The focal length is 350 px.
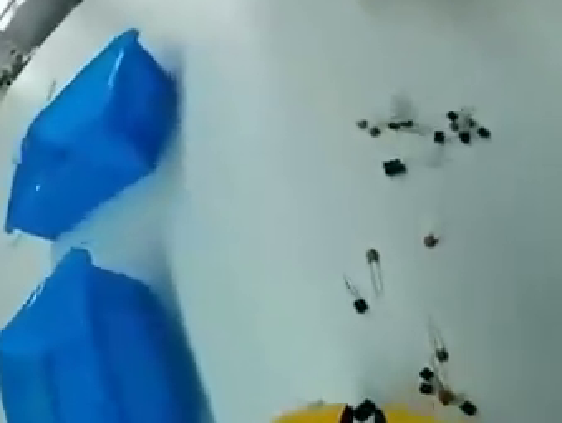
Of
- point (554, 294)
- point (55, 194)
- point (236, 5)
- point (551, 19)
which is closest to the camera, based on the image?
point (554, 294)

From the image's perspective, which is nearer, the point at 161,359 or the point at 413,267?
the point at 413,267

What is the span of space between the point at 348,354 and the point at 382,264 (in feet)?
0.135

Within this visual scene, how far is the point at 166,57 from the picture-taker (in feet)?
0.954

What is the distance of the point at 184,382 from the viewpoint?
0.550 feet

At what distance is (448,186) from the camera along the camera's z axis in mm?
142

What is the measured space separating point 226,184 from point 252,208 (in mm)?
25

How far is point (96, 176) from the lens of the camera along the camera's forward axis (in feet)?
0.729

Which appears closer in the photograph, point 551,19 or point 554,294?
point 554,294

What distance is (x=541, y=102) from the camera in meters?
0.134

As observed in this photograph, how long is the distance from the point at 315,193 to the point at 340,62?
0.087 meters

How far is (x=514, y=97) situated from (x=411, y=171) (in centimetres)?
7.0

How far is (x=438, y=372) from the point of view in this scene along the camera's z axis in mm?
117

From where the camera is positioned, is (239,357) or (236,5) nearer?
(239,357)

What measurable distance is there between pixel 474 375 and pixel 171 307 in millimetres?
158

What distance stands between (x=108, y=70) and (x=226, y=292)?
0.225 m

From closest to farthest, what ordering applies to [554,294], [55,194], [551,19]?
[554,294]
[551,19]
[55,194]

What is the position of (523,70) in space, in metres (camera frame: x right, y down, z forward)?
(0.124, -0.081, 0.144)

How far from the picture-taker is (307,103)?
193mm

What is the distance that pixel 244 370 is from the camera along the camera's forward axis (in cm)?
15.5

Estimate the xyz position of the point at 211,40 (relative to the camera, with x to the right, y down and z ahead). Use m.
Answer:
(-0.064, -0.143, 0.267)

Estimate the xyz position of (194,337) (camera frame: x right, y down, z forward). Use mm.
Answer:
(-48, 65, 173)

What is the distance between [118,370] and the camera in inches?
5.40
